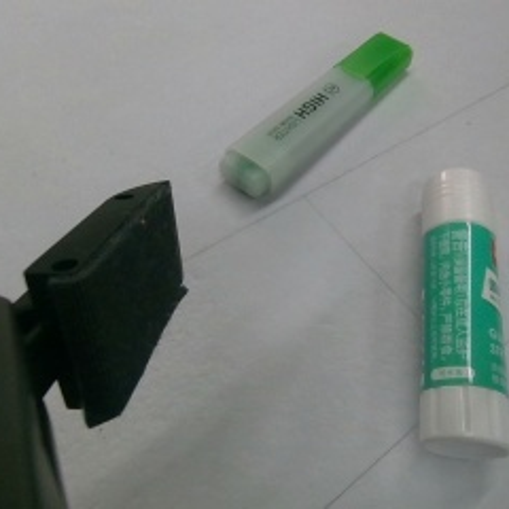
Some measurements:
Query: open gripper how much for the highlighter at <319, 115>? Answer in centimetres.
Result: 2.4 centimetres
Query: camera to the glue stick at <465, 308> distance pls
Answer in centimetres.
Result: 13.8 centimetres
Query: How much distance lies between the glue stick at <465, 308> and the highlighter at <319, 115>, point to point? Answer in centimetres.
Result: 10.4 centimetres
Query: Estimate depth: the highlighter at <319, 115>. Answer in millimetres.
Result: 195 millimetres
